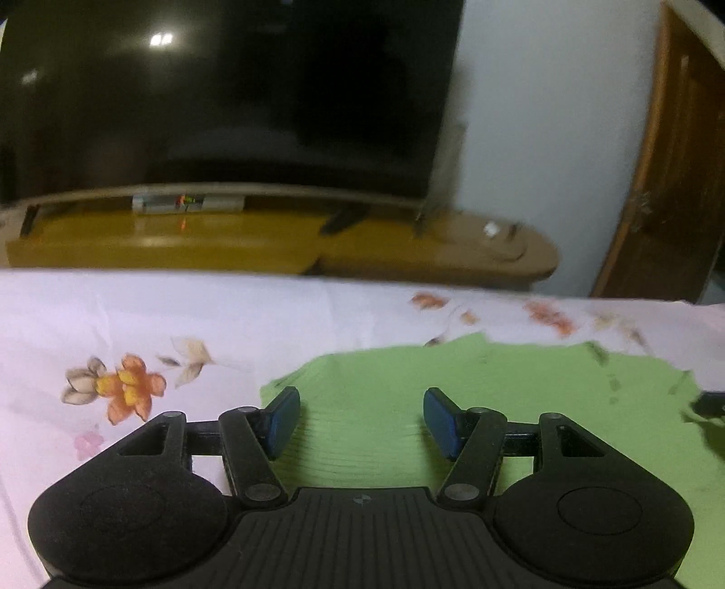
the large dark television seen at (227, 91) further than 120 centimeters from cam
No.
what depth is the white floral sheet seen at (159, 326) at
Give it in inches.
7.8 inches.
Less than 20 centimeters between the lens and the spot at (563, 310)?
No.
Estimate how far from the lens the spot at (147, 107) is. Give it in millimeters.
483 millimeters.
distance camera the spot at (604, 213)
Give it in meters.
1.083 meters.
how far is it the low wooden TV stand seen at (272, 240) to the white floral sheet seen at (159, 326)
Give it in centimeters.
40.6 centimeters.
